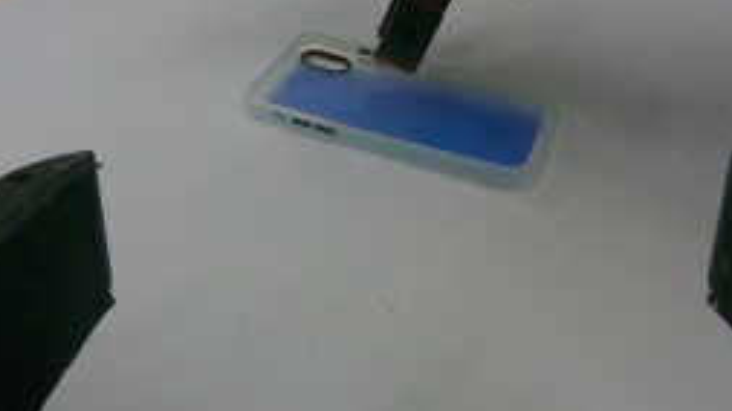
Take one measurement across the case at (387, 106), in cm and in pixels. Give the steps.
Real size ≈ 15.7 cm
Endpoints: (266, 68), (545, 156)
Apparent size = √((545 − 266)² + (156 − 68)²) = 293 px
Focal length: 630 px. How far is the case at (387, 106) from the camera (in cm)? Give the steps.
Depth = focal length × real size / apparent size = 630 × 15.7 / 293 = 33.8 cm
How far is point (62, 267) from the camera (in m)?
0.078
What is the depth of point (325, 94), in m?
0.339
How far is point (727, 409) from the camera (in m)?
0.204
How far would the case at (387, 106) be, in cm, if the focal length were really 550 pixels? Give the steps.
Depth = focal length × real size / apparent size = 550 × 15.7 / 293 = 29.5 cm
